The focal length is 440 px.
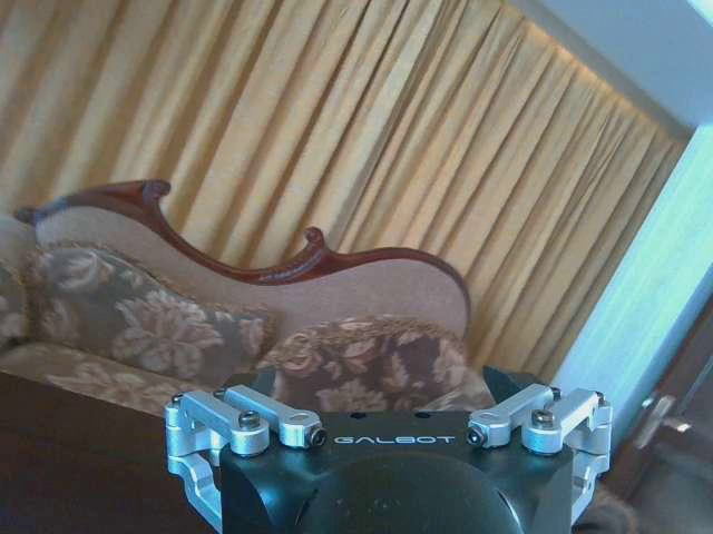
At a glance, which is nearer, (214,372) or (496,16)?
(214,372)

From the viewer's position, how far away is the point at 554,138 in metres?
2.405

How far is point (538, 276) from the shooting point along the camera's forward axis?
2608mm

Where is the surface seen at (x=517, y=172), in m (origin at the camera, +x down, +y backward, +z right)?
(-0.544, -2.395, 0.873)

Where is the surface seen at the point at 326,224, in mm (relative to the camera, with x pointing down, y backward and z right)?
(-229, -2096, -147)

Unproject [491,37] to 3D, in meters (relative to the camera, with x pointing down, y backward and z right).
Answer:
(-1.176, -2.179, 0.670)

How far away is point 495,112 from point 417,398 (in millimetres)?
1562

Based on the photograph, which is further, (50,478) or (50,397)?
(50,397)

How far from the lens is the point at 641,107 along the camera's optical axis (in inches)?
95.81

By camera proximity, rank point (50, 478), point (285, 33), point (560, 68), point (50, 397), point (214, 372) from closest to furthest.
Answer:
1. point (50, 478)
2. point (50, 397)
3. point (214, 372)
4. point (285, 33)
5. point (560, 68)

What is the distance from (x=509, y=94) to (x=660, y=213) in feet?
3.124

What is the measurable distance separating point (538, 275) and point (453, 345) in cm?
126.4

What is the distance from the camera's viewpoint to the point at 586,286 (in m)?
2.673

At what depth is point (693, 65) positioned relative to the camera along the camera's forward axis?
5.839 ft

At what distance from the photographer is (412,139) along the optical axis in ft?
7.188

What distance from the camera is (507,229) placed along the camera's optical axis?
8.081 ft

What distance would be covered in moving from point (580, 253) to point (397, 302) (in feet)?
4.969

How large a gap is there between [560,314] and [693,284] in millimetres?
864

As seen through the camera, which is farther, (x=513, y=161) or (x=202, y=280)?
(x=513, y=161)

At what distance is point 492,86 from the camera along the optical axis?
2243 mm

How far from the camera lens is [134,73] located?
1.796m

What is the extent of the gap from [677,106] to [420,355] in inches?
71.27

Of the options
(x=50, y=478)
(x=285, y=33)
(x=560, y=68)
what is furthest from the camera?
(x=560, y=68)
